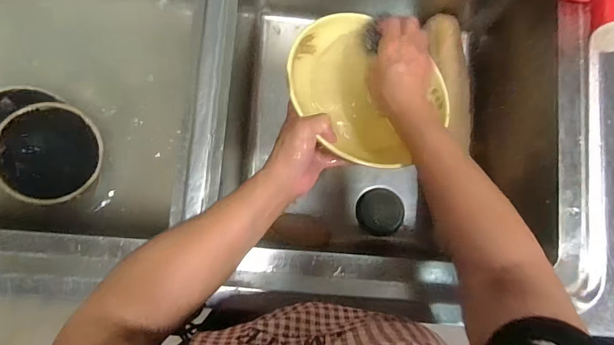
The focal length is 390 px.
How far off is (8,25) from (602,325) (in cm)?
92.1

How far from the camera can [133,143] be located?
0.61 metres

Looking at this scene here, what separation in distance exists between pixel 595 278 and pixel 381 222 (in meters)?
0.31

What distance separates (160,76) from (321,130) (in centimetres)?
32.0

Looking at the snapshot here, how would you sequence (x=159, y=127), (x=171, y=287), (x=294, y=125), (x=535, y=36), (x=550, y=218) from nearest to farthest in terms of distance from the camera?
1. (x=171, y=287)
2. (x=294, y=125)
3. (x=550, y=218)
4. (x=535, y=36)
5. (x=159, y=127)

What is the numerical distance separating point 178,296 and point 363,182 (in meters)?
0.44

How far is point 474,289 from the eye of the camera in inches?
13.98

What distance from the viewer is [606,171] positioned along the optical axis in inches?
18.06

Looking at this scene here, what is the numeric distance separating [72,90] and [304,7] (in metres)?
0.42

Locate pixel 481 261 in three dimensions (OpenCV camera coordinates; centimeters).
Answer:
(15.9, 8.1, 35.5)

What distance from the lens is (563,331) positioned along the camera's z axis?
0.28 meters

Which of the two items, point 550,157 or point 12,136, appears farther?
point 12,136

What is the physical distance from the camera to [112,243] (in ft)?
1.37

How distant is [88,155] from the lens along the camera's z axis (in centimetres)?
59.2

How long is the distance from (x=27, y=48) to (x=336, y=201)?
1.867 feet

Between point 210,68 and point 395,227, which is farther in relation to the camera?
point 395,227

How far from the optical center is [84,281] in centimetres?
40.5

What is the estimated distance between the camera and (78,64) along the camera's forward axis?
0.67 meters

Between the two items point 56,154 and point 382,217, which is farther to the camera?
point 382,217

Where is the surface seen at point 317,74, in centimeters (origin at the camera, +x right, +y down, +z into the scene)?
(1.4, -13.1, 52.3)

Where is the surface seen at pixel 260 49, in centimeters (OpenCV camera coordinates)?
(-8.1, -21.3, 68.1)

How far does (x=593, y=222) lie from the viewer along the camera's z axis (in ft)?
1.50

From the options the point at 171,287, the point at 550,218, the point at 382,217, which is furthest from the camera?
the point at 382,217
